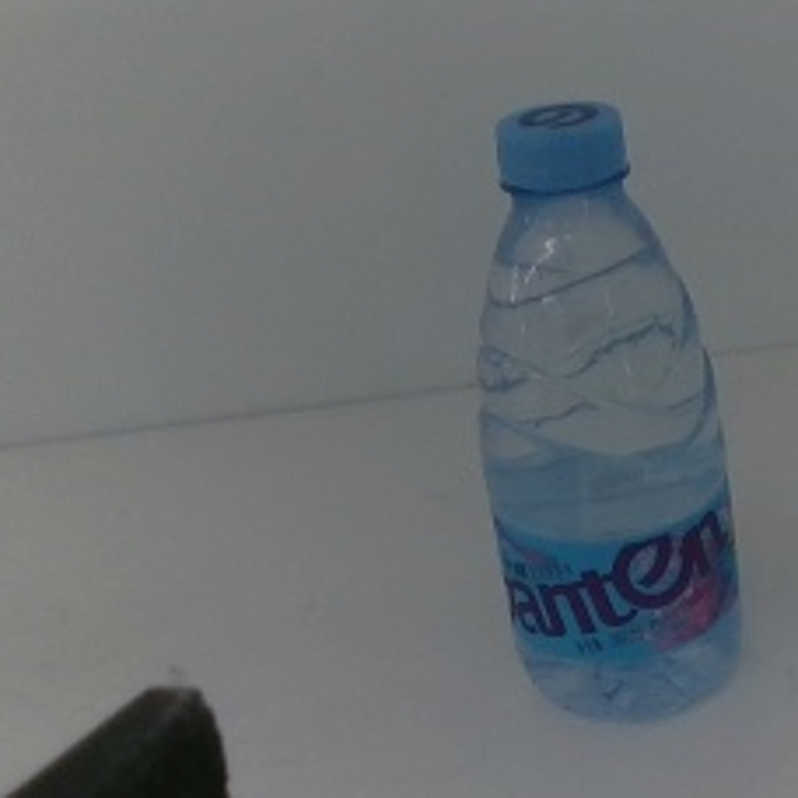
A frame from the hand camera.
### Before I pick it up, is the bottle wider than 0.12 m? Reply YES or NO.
NO

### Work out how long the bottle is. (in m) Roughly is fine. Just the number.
0.17

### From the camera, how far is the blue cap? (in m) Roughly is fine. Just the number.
0.38

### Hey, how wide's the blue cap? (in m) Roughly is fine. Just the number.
0.03

